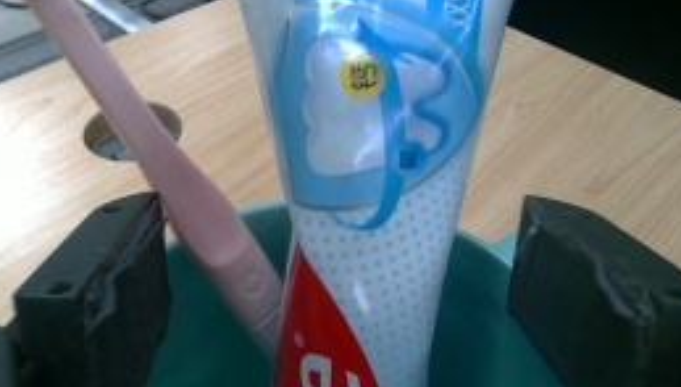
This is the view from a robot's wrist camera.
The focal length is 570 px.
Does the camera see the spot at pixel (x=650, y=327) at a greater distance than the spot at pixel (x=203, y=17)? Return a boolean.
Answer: false
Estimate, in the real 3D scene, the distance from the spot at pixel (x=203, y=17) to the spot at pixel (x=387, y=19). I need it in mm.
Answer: Roughly 340mm.
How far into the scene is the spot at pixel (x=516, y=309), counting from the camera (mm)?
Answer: Approximately 97mm.
